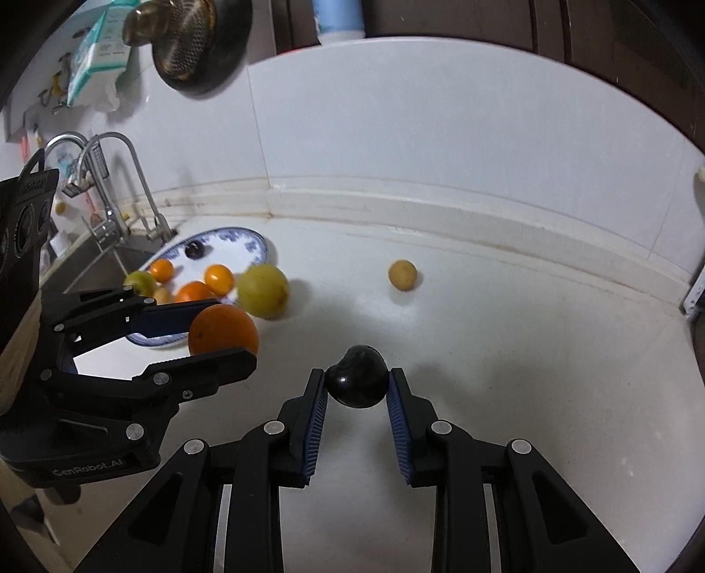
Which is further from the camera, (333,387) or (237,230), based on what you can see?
(237,230)

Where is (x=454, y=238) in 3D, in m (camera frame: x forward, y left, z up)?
(0.316, -0.122, 0.081)

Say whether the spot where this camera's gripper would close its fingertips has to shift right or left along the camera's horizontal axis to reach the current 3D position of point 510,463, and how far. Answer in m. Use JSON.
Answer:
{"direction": "right", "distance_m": 0.042}

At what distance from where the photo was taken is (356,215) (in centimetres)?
34.8

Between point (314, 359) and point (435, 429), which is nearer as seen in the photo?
point (435, 429)

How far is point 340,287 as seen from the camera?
26.8 centimetres

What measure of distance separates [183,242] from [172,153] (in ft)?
0.737

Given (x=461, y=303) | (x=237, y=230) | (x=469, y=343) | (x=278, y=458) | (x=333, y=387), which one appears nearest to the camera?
(x=278, y=458)

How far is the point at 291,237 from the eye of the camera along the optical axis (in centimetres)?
34.7

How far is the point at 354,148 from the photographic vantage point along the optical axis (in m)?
0.297

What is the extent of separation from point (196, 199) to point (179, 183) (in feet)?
0.249

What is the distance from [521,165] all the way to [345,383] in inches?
11.55

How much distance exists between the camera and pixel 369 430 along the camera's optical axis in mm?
167

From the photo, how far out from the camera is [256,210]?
40.4cm

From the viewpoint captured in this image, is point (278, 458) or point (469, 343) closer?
point (278, 458)

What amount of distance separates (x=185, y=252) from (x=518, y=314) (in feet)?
1.348

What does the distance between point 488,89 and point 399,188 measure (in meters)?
0.167

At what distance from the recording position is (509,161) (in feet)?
0.777

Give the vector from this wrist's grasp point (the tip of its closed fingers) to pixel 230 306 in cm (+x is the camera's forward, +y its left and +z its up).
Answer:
(0.5, 6.8, 3.5)

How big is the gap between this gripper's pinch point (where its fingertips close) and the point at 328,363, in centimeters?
8.2

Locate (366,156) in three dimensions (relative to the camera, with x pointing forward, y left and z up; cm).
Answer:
(30.0, -1.2, 18.1)

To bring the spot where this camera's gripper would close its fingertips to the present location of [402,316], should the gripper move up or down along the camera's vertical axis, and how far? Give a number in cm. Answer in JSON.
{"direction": "up", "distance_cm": 2.5}

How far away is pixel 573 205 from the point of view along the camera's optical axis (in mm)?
232

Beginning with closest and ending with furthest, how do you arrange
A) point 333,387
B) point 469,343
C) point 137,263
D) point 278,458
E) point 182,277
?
point 278,458 → point 333,387 → point 469,343 → point 182,277 → point 137,263

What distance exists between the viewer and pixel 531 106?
181 millimetres

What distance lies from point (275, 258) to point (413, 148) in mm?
209

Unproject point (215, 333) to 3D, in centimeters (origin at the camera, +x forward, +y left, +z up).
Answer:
(12.0, 6.9, -1.5)
